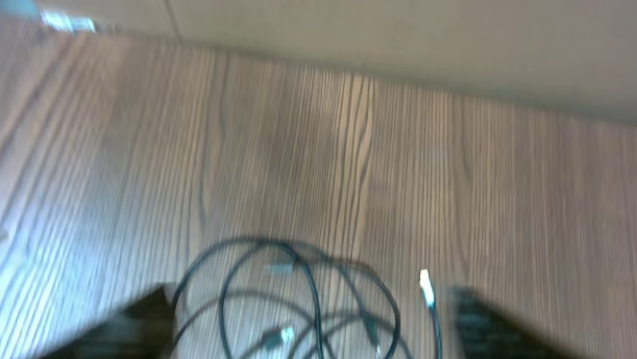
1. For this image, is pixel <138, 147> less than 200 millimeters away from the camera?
no
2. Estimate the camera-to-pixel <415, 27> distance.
321 millimeters
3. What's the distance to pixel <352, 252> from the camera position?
356 millimeters
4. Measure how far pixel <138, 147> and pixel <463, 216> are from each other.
360 millimeters
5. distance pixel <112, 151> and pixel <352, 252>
269 millimeters
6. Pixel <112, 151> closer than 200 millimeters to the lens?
no
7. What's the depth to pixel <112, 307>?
314 millimeters
